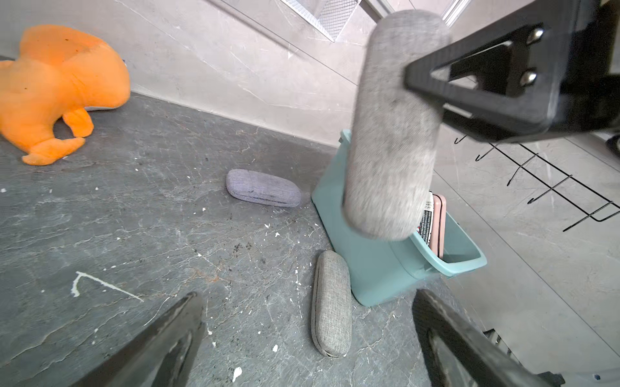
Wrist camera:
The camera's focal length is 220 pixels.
Pushing the pink case seen at (438, 234) from its right side in the image, would it travel toward the edge or the middle of the photo?
Answer: the middle
Compared with panning left, does panning the camera right carry less or more chance of the orange plush toy blocking the middle of the view?
Answer: less
